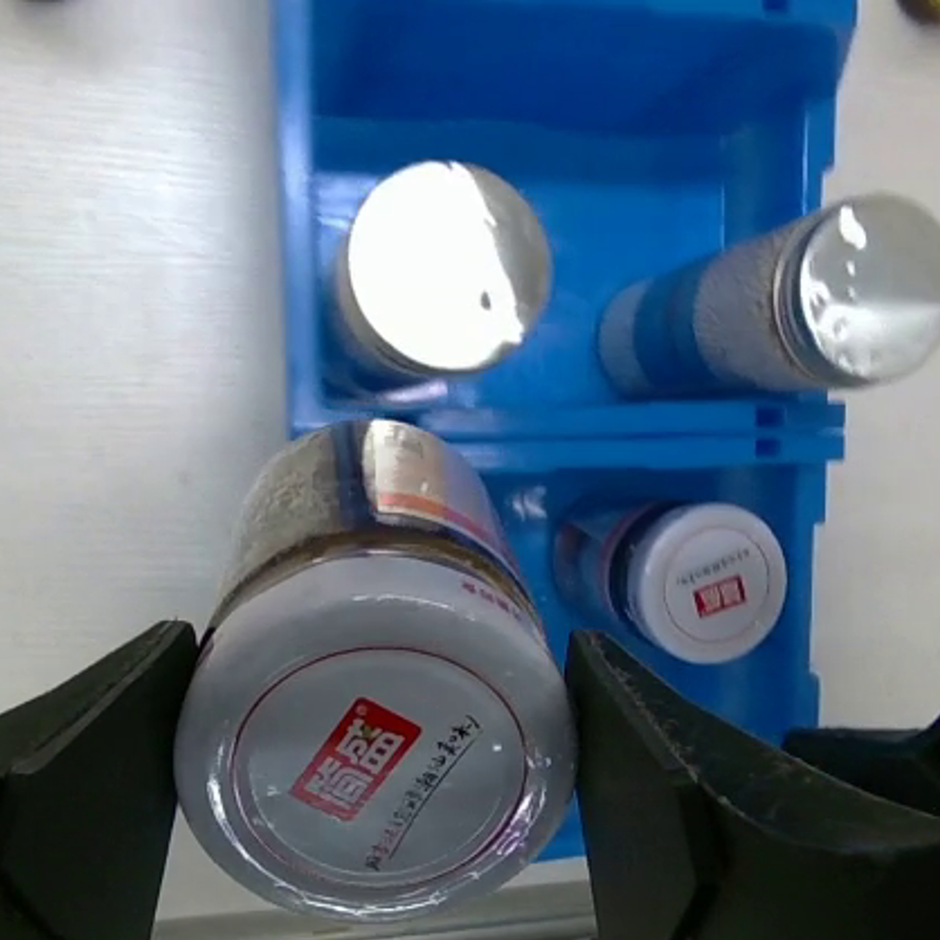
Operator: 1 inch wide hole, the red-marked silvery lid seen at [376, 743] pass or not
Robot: No.
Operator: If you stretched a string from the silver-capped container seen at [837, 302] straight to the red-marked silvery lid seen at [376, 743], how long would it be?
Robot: 8.9 inches.
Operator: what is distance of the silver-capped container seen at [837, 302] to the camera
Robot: 10.6 inches.
